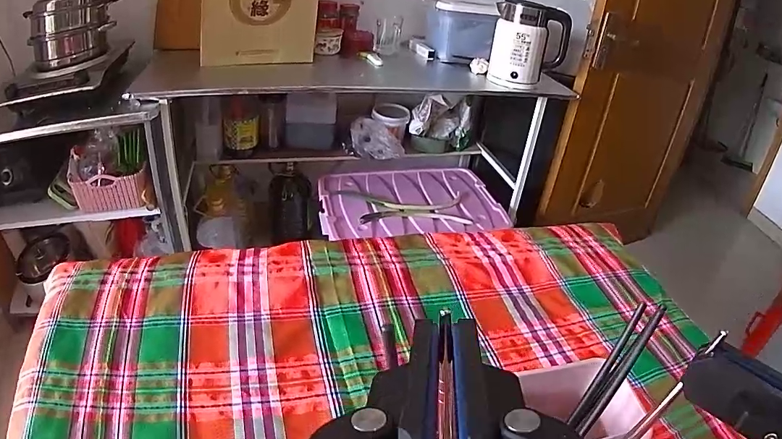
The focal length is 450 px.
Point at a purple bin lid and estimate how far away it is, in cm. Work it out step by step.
Position in the image: (429, 184)
Edge pixels: (321, 207), (491, 197)
Span in the image = √((491 − 321)² + (207 − 197)²) = 170 px
Actual span ≈ 53.6 cm
Depth = focal length × actual span ÷ span in the image = 450 × 53.6 ÷ 170 = 141.9 cm
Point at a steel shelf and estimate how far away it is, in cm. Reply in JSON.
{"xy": [345, 80], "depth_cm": 102.4}
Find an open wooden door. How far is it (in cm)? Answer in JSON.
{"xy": [656, 0], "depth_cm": 119.2}
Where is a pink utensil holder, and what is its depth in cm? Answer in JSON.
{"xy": [562, 380], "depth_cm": 25.8}
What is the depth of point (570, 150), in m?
1.393
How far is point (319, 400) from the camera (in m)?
0.347
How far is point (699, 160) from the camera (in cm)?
318.8
